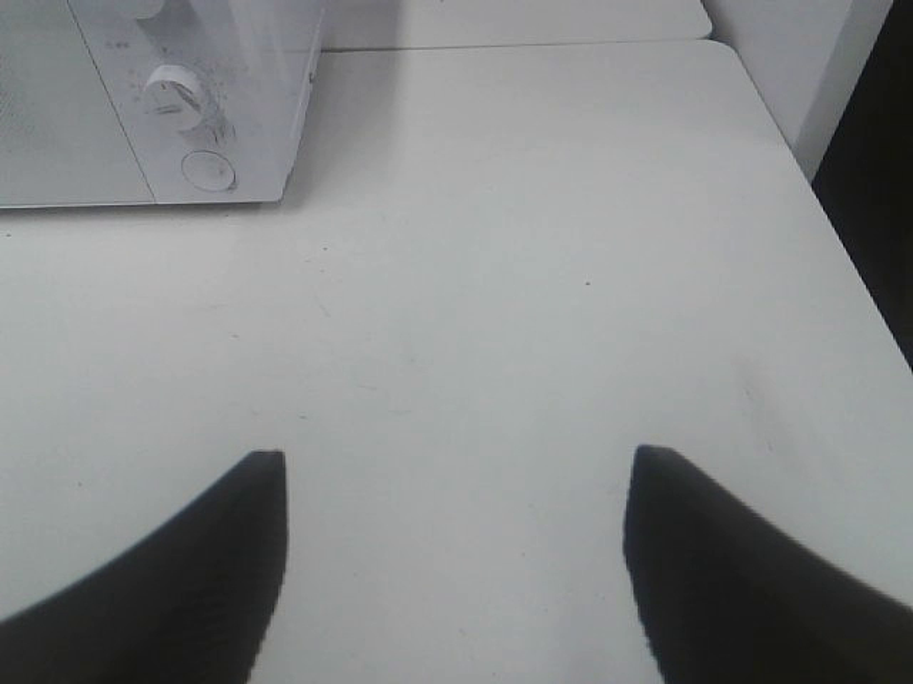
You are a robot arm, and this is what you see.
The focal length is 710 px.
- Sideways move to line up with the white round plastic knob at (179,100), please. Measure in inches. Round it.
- 6 inches to the left
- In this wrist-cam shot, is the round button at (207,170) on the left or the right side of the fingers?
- left
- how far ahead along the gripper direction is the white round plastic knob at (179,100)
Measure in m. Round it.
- 0.36 meters
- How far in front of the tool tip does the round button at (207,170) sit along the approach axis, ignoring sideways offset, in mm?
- 407 millimeters
